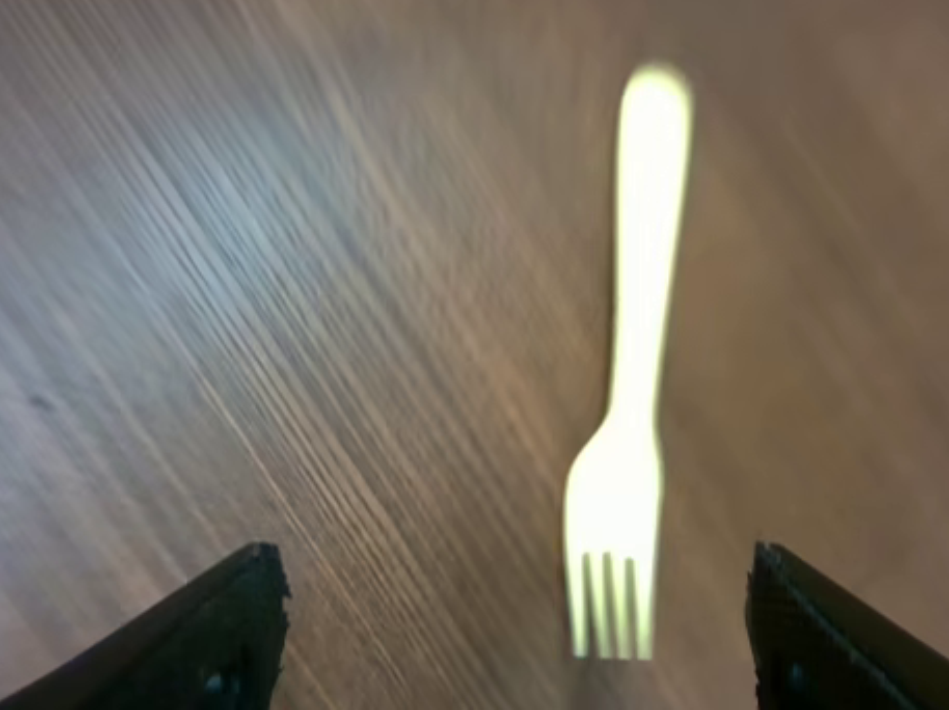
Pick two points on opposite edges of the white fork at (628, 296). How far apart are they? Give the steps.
Actual size ≈ 16.8 cm
Edges: (602, 657), (646, 67)
Size in pixels = √((646 − 602)² + (657 − 67)²) = 592 px
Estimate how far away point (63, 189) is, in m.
0.150
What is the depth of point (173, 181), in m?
0.157
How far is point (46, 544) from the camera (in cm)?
13.7
